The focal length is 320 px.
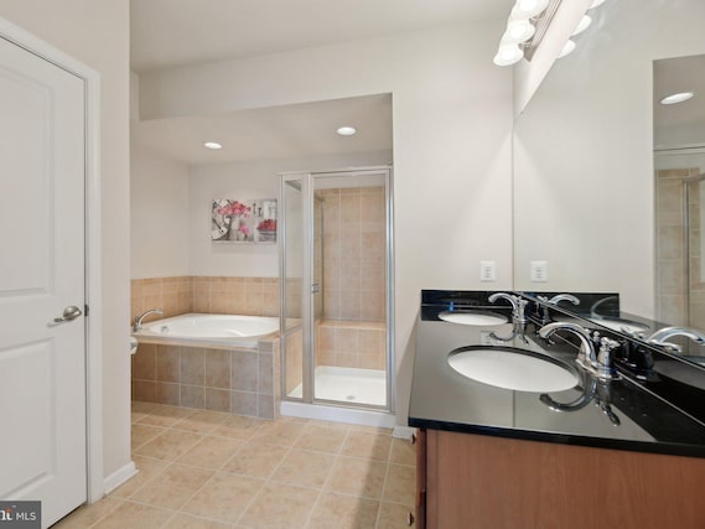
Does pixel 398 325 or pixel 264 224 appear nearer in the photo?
pixel 398 325

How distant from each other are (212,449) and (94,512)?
593mm

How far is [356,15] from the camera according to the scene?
1.88 m

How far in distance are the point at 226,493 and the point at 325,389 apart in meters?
1.17

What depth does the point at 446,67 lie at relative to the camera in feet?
6.52

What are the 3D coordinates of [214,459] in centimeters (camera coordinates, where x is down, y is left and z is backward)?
(113, 80, -185)

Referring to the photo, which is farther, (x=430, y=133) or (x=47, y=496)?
(x=430, y=133)

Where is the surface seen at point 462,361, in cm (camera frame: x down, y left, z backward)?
(34, -39, -112)

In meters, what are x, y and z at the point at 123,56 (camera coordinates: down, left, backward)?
(-1.07, 1.18, -1.63)

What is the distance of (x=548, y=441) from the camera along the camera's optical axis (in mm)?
590

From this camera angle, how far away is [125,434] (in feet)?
5.46

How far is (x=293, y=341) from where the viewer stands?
2556 millimetres

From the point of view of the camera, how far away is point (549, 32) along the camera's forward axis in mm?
1507

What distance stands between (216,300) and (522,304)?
126 inches

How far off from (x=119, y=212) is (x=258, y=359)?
1.32 meters

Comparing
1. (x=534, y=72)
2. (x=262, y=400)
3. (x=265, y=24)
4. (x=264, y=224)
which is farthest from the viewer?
(x=264, y=224)

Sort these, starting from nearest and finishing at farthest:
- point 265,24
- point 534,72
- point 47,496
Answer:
point 47,496, point 534,72, point 265,24

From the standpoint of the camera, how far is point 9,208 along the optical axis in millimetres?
1195

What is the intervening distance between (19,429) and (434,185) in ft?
7.51

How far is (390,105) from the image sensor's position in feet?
7.33

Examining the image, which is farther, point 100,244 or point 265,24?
point 265,24

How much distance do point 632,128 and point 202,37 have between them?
7.84 ft

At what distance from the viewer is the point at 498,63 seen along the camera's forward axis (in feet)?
5.38
